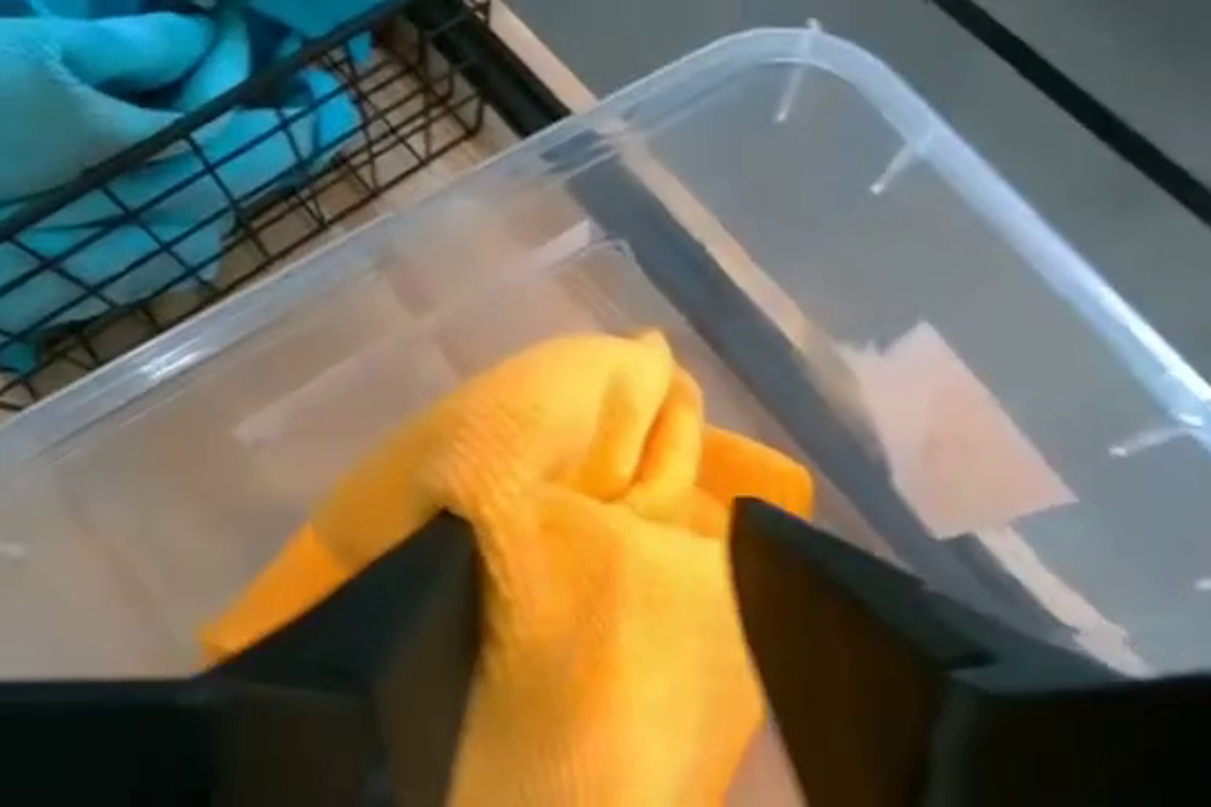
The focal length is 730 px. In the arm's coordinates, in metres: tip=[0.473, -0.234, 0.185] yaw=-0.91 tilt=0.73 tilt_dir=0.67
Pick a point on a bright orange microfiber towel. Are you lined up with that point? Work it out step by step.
Bright orange microfiber towel: at (557, 527)
Going straight down, the gripper lands at: (614, 542)
Error right in the picture ~ -0.010 m
Error up in the picture ~ 0.002 m
Picture right, in the arm's axes = (cos(yaw), sin(yaw)) = (cos(-0.91), sin(-0.91)) = (0.614, -0.790)
Picture up, in the arm's axes = (-sin(yaw), cos(yaw)) = (0.790, 0.614)
Move = error right * picture right + error up * picture up = -0.010 * (0.614, -0.790) + 0.002 * (0.790, 0.614) = (-0.005, 0.009) m
New position = tip + move = (0.473, -0.234) + (-0.005, 0.009) = (0.468, -0.225) m
Distance to move = sqrt((-0.005)**2 + 0.009**2) = 0.010 m
Lined up (within 0.02 m)? 0.010 < 0.02, so yes
